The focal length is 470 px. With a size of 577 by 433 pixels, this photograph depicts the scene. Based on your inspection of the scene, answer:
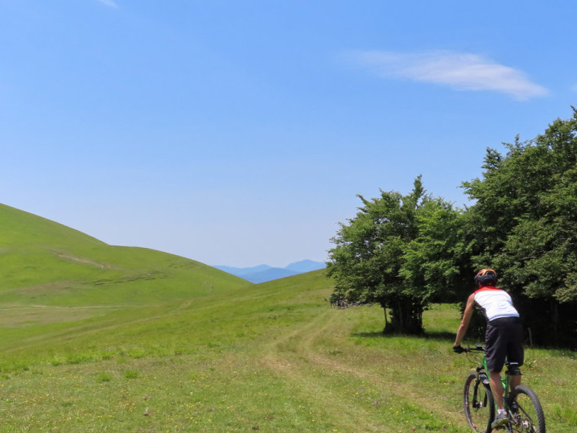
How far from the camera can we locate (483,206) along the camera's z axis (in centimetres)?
3782

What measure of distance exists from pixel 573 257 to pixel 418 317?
59.9 feet

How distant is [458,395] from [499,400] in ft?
20.4

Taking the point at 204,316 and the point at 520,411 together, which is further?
the point at 204,316

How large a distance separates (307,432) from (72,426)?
24.3 feet

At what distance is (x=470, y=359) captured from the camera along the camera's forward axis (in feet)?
74.3

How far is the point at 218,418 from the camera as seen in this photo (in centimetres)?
1426

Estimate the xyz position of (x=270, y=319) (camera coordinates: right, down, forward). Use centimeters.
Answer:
(-229, 1361, 6142)

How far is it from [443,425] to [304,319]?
4887 centimetres

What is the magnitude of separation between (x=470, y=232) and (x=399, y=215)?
9534 mm

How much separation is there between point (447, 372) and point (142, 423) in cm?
1310

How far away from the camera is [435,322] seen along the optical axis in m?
51.2

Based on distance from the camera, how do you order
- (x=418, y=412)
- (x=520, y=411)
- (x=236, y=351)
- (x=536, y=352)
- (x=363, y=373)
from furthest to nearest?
(x=236, y=351) > (x=536, y=352) > (x=363, y=373) > (x=418, y=412) > (x=520, y=411)

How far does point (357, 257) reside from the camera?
47.3 metres

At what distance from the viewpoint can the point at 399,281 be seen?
4437 cm

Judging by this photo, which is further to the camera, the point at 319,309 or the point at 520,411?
the point at 319,309

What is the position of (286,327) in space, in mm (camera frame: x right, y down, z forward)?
(-139, 12378, 51757)

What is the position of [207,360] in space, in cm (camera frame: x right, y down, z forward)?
(-504, 898, 2905)

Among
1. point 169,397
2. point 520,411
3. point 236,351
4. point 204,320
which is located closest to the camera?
point 520,411

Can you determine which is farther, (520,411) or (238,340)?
(238,340)

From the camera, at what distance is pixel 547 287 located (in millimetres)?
29724

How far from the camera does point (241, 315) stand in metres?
70.7

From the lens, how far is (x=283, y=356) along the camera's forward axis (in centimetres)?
2942
